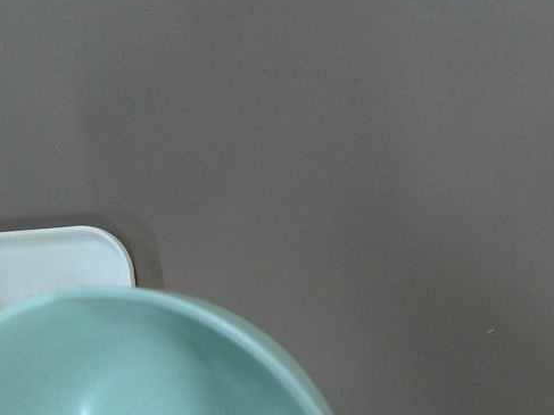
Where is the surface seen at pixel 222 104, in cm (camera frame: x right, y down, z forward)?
(-3.6, -6.8, 35.1)

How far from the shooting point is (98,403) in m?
0.20

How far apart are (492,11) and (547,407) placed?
0.24 meters

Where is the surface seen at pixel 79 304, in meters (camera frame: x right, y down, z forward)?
(-0.073, 0.036, 0.198)

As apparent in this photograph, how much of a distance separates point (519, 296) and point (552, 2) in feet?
0.56

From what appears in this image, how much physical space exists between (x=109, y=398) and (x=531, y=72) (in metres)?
0.28

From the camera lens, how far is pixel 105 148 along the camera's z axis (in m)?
0.38

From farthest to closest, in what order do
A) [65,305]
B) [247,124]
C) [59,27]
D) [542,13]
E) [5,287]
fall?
[5,287] → [59,27] → [247,124] → [542,13] → [65,305]

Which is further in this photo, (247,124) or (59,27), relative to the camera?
(59,27)

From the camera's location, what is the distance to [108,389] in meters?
0.20

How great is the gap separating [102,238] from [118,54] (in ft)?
0.42

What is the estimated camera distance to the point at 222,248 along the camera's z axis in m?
0.36

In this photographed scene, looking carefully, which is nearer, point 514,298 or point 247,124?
point 514,298

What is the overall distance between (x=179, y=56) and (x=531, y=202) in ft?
0.80

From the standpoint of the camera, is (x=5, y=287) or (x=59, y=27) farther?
(x=5, y=287)

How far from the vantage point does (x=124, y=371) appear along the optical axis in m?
0.20

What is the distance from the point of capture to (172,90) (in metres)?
0.36

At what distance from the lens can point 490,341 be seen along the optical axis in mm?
316

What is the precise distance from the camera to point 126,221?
0.38 metres

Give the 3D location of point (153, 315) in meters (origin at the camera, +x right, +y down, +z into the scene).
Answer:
(-0.047, 0.041, 0.201)

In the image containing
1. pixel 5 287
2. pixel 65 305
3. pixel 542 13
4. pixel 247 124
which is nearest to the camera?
pixel 65 305

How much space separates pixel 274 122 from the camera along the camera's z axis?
13.48 inches

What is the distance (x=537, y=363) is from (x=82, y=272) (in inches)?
12.27
